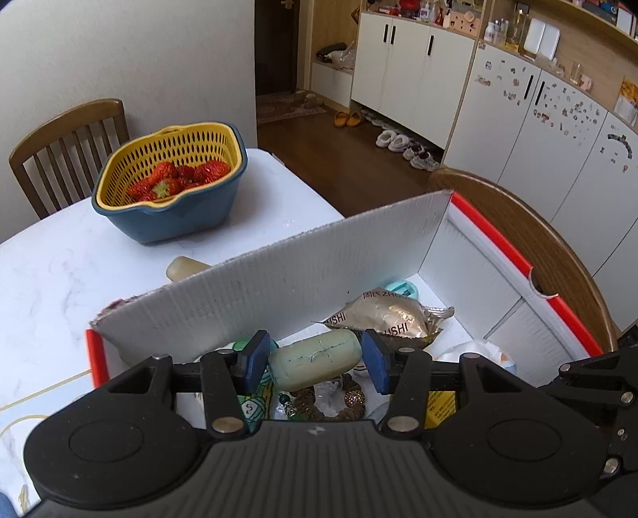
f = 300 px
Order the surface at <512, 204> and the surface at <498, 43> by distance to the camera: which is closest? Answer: surface at <512, 204>
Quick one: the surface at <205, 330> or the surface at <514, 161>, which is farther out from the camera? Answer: surface at <514, 161>
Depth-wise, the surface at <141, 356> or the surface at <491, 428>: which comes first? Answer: surface at <491, 428>
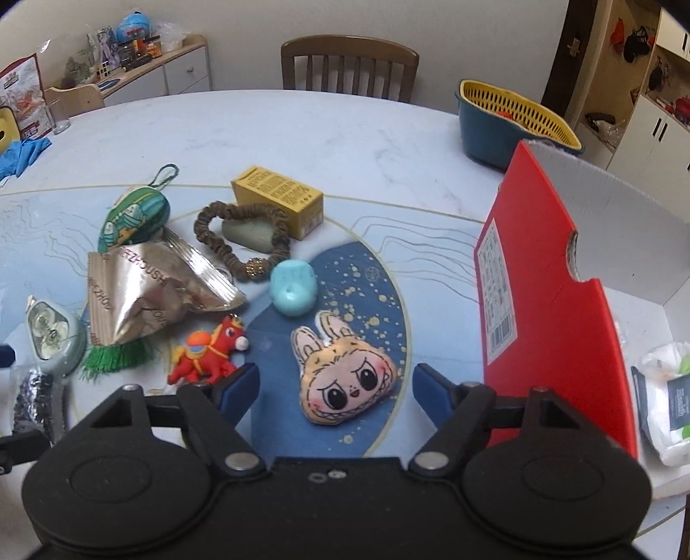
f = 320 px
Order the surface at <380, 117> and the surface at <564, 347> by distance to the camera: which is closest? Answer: surface at <564, 347>
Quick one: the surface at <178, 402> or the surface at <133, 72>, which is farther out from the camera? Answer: surface at <133, 72>
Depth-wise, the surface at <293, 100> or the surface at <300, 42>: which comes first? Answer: surface at <293, 100>
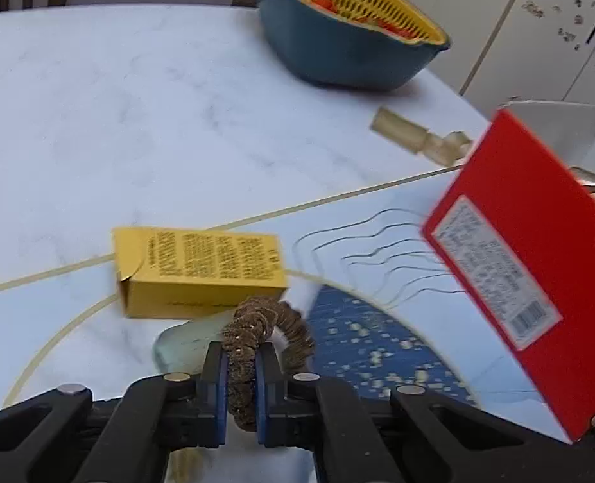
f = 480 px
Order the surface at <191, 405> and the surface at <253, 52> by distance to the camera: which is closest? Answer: surface at <191, 405>
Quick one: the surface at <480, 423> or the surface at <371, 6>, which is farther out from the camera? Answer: surface at <371, 6>
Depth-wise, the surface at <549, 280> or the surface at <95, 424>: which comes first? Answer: surface at <95, 424>
